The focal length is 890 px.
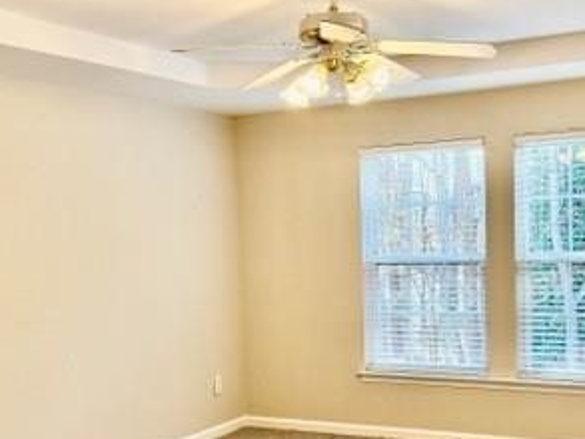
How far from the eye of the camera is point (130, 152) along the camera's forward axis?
541 cm

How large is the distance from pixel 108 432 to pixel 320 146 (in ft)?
7.74

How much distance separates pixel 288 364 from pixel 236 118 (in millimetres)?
1790

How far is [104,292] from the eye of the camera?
518cm

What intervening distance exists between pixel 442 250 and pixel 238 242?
154 cm

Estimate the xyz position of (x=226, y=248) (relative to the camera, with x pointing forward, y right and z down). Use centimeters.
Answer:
(629, -46, 21)

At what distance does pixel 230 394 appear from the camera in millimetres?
6263

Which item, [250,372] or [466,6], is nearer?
[466,6]

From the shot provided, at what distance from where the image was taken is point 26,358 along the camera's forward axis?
4.65 meters

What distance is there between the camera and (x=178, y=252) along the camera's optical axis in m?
5.80

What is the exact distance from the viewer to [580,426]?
522 centimetres

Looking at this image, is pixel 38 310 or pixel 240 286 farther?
pixel 240 286

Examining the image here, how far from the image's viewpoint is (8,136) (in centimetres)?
460

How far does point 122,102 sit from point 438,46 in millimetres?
2402

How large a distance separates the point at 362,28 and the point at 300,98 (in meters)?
0.40

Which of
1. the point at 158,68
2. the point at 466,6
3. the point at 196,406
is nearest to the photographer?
the point at 466,6

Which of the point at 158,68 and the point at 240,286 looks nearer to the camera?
the point at 158,68

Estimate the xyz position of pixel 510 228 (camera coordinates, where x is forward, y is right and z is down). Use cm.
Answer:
(546, 136, 6)

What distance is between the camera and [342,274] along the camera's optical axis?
19.9 ft

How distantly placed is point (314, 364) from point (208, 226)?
121 cm

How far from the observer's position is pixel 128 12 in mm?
4063

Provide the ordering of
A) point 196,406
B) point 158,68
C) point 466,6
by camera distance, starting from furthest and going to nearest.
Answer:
1. point 196,406
2. point 158,68
3. point 466,6

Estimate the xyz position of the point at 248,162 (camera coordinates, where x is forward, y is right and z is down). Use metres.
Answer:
(6.38, -0.31, -0.40)
